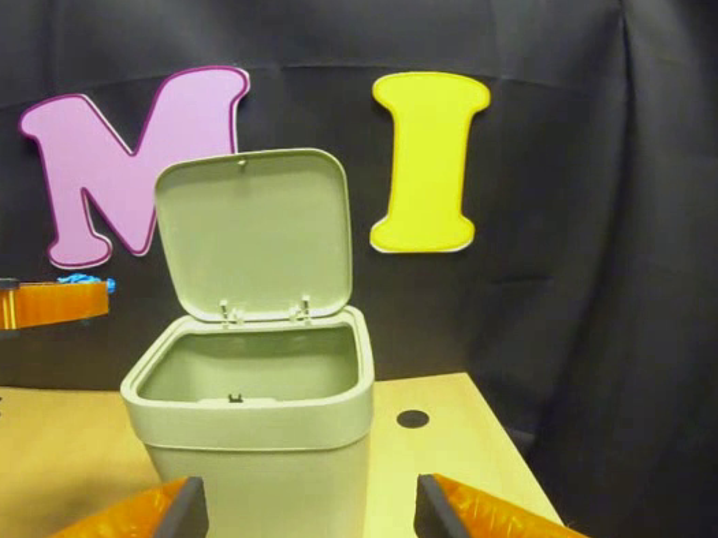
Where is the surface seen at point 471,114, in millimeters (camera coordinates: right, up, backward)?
(158, 242, -564)

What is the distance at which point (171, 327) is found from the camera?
16.20 inches

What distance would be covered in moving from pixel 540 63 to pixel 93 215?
0.70m

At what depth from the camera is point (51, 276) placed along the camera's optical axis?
58.3 cm

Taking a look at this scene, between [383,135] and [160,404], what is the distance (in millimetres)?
461

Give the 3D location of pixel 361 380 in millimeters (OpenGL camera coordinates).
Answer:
(3, -89, -306)

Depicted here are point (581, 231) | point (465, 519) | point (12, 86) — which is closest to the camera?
point (465, 519)

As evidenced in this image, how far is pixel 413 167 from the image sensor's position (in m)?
0.59

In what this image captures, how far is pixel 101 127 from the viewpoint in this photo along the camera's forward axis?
1.663 feet

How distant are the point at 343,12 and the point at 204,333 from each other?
493 millimetres

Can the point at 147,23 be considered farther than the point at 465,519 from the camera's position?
Yes

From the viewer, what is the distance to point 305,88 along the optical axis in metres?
0.53

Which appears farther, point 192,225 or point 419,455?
point 419,455

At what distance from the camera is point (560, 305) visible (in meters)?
0.71

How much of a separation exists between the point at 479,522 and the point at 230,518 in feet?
1.01

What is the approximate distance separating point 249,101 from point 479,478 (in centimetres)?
63.5

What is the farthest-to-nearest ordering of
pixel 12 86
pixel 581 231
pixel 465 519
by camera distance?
pixel 581 231 > pixel 12 86 > pixel 465 519

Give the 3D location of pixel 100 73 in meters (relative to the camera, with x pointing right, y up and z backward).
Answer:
(-0.340, 0.318, -0.477)

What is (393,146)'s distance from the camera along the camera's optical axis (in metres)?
0.58

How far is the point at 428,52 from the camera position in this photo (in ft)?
1.74

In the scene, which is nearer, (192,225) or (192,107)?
(192,225)

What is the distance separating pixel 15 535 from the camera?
1.058 ft

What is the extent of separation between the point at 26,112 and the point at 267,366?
0.55 m
